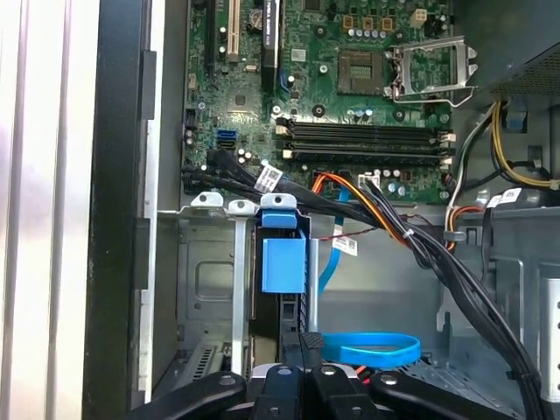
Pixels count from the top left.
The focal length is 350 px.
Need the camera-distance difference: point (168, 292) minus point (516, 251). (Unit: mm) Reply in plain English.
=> The difference in camera distance, point (168, 292) minus point (516, 251), is 40 mm.
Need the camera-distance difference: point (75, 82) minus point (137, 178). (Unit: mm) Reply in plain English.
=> The difference in camera distance, point (75, 82) minus point (137, 178), is 170 mm.
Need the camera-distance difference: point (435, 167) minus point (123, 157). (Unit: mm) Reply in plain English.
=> The difference in camera distance, point (435, 167) minus point (123, 157), is 172 mm.
